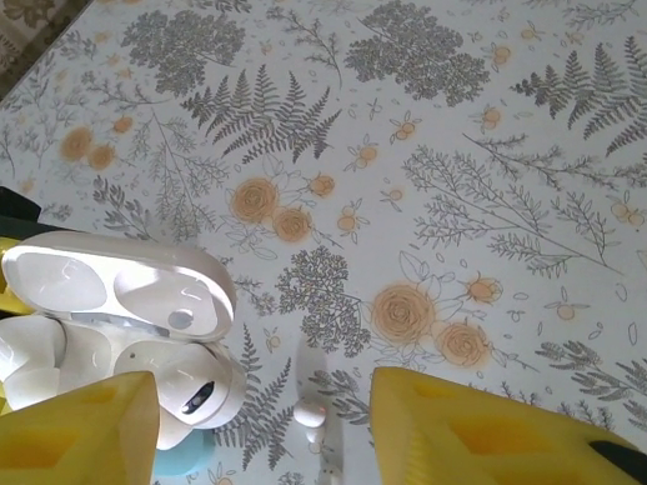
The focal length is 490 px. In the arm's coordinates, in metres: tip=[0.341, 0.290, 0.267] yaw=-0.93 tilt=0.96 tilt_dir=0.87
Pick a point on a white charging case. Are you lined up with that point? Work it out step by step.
White charging case: at (172, 289)
Going straight down, the gripper lands at: (389, 438)
Offset right in the picture ≈ -0.021 m
Offset up in the picture ≈ 0.023 m
Picture right, in the arm's axes = (cos(yaw), sin(yaw)) = (cos(-0.93), sin(-0.93)) = (0.598, -0.802)
Picture up, in the arm's axes = (-sin(yaw), cos(yaw)) = (0.802, 0.598)
Move = offset right · picture right + offset up · picture up = -0.021 · (0.598, -0.802) + 0.023 · (0.802, 0.598) = (0.006, 0.031) m
Goal = tip + move = (0.341, 0.290) + (0.006, 0.031) = (0.347, 0.321) m
Length of the move = √(0.006² + 0.031²) = 0.032 m
Lined up (within 0.02 m)? 0.032 ≥ 0.02, so no
